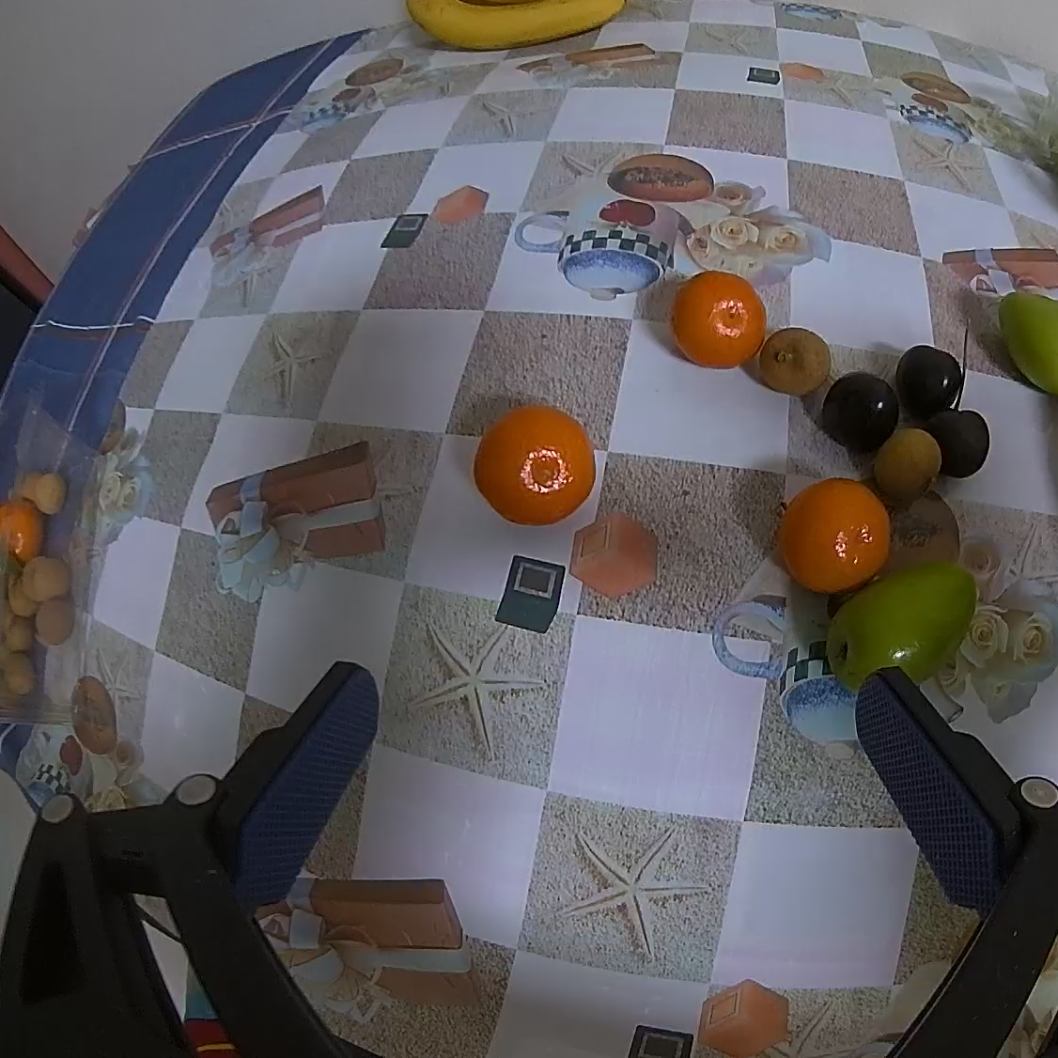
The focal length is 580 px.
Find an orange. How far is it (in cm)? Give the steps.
Position in the image: (532, 470)
Edge pixels: (499, 419), (572, 512)
Size in pixels = sqrt((572 - 499)^2 + (512 - 419)^2) = 118 px
Real size ≈ 3.9 cm
Distance from the camera = focal length * real size / size in pixels = 580 * 3.9 / 118 = 19.2 cm
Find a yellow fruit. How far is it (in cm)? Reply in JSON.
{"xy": [453, 21], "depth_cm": 31.5}
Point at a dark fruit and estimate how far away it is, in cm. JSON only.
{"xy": [959, 432], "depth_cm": 18.4}
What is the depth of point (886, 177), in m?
0.255
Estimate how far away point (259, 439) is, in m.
0.236
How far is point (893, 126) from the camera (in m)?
0.269
